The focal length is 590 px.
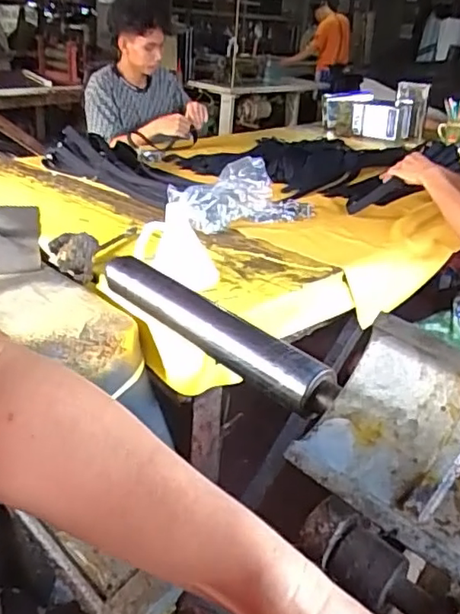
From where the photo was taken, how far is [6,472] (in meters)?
0.310

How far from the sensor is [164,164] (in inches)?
82.84

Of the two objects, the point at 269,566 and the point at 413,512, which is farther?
the point at 413,512

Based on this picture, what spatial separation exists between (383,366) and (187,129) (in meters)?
2.235

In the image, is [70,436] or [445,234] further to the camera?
[445,234]

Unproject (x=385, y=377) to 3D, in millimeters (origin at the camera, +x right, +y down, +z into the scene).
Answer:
(98, 44, 376)

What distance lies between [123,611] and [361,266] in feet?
3.371

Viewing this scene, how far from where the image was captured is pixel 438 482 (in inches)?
13.00

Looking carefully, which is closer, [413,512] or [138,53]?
[413,512]

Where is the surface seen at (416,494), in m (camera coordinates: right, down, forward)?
(0.102, 0.102, 0.328)

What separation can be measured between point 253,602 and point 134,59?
8.208 feet

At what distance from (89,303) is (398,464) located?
75.9 cm

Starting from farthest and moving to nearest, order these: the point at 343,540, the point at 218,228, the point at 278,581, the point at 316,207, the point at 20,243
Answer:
the point at 316,207 → the point at 218,228 → the point at 20,243 → the point at 343,540 → the point at 278,581

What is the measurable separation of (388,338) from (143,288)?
24.3cm

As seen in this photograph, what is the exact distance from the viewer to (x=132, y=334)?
100.5 cm

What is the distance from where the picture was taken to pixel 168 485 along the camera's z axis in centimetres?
28.5

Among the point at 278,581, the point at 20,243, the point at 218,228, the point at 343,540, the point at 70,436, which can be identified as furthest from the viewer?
the point at 218,228

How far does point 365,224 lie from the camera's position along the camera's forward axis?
155.6cm

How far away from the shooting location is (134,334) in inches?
39.83

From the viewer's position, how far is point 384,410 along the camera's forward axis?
37.1cm

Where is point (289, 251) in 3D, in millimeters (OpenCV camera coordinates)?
(133, -123, 1309)

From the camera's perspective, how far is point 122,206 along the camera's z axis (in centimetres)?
161.0

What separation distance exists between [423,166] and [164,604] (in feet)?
4.741
